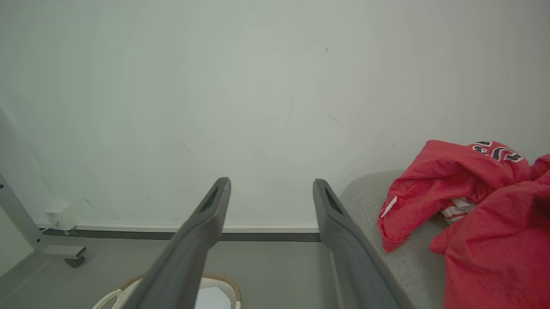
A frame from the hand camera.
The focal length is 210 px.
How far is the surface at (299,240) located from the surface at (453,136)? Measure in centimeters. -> 55.5
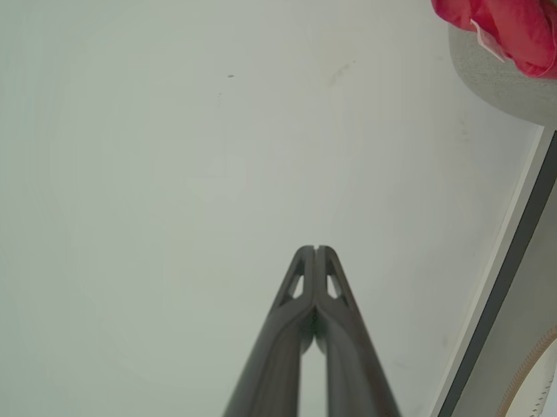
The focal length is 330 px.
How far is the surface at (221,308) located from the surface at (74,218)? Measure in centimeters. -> 31.9
